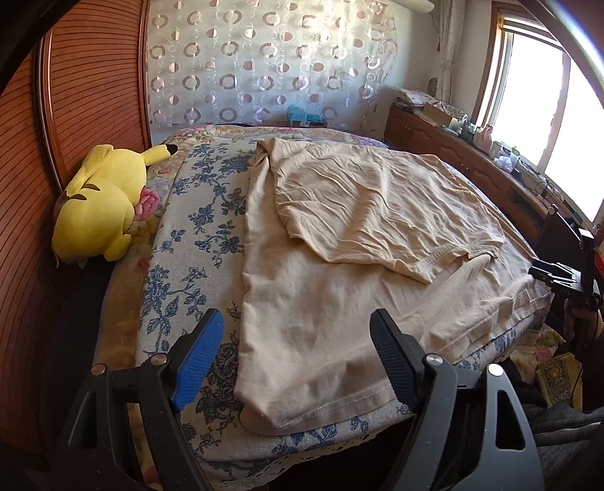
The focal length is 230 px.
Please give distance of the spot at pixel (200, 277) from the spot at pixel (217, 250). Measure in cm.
3.4 cm.
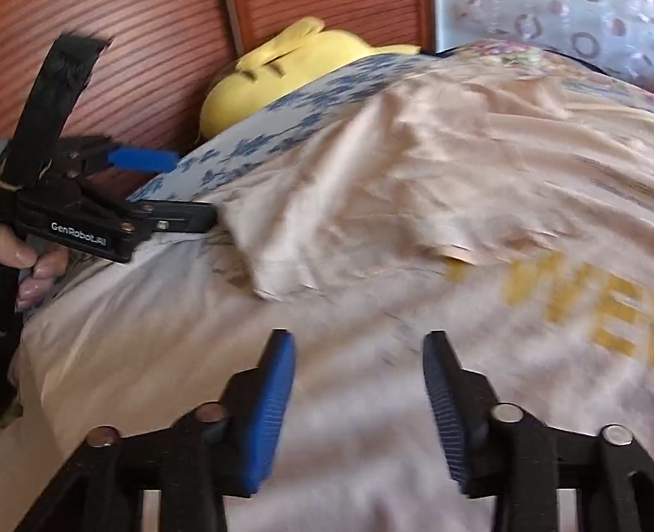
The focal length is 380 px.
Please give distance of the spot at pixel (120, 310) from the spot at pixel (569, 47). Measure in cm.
212.5 cm.
